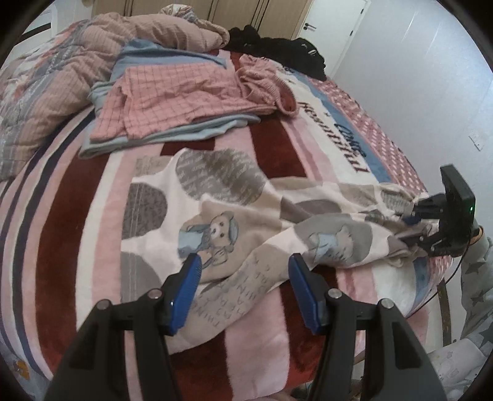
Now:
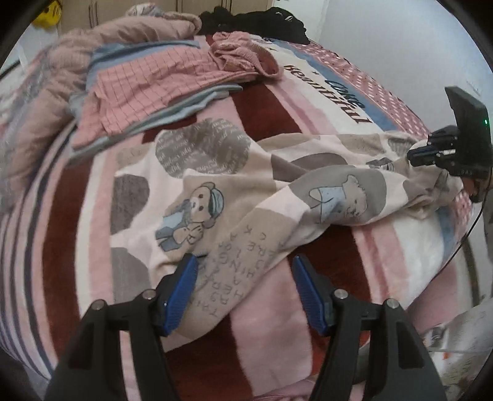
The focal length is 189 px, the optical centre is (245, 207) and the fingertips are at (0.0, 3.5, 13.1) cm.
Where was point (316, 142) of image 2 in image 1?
[319, 189]
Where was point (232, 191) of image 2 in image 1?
[246, 224]
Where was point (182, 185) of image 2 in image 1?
[199, 208]
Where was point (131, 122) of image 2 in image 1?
[153, 130]
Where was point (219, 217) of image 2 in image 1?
[234, 244]
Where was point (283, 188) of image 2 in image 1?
[288, 228]
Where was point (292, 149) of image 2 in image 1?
[298, 193]
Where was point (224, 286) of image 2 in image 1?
[229, 304]
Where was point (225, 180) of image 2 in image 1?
[241, 213]
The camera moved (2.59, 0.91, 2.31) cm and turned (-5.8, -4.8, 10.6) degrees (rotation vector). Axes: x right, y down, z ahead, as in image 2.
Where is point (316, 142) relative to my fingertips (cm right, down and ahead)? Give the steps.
Match in image 1: (319, 189)
Lens distortion: too large to triangulate
Depth ≈ 20.3 cm
Right of the camera ≈ 8.5 cm
Down from the camera ≈ -7.7 cm
From the fingertips = (right, down, depth) - fingertips = (8.5, -7.7, 20.3) - (0.0, 3.5, 13.1) = (8.5, -11.2, 7.2) cm
Would the fingertips close on that exact spot? no
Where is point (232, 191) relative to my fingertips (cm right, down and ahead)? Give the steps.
Match in image 1: (246, 224)
Lens distortion: small
Without the rotation = (246, 224) rotated by (5.8, 4.8, -10.6) degrees = (263, 203)
Parallax in x = 263 - 232 = 31 px
Pixels from centre = 263 - 245 = 18 px
Depth = (focal length · move right - pixels from centre · move ahead) / parallax = (189 · 2.59 - 18 · 2.31) / 31 = (489.51 - 41.58) / 31 = 447.93 / 31 = 14.4 cm
Right of the camera = (x - centre x) · depth / focal length = (232 - 245) · 14.4 / 189 = -1.0 cm
Down from the camera = (y - centre y) · depth / focal length = (191 - 207) · 14.4 / 189 = -1.2 cm
From the fingertips = (right, down, depth) - fingertips = (-1.0, -1.2, 14.4) - (0.0, 3.5, 13.1) = (-1.0, -4.7, 1.3) cm
Would the fingertips close on that exact spot? no
